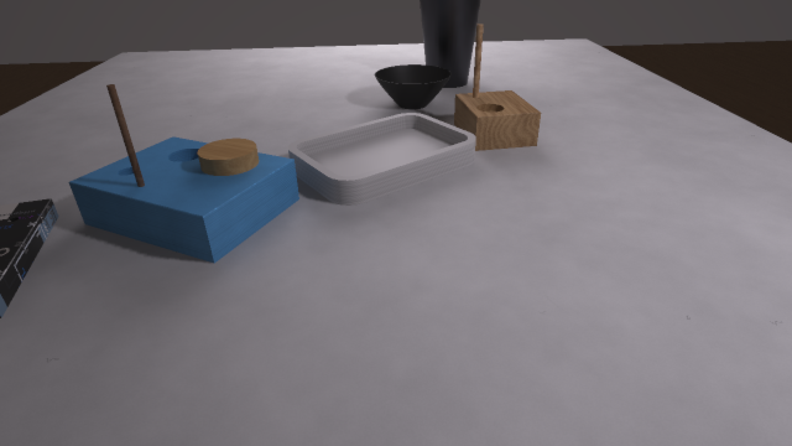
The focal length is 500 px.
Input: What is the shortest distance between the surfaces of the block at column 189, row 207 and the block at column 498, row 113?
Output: 18 centimeters.
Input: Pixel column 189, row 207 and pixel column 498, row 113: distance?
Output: 28 centimeters.
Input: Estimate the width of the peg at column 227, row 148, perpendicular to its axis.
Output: 4 centimeters.
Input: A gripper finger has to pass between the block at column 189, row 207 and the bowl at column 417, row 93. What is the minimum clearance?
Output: 21 centimeters.
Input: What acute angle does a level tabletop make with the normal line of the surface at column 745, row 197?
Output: 90°.
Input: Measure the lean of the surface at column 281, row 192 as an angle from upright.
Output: 0°.
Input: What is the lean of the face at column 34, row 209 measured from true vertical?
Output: 89°.
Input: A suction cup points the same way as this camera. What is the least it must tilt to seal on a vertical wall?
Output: 31°.
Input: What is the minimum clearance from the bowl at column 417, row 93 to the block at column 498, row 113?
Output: 4 centimeters.
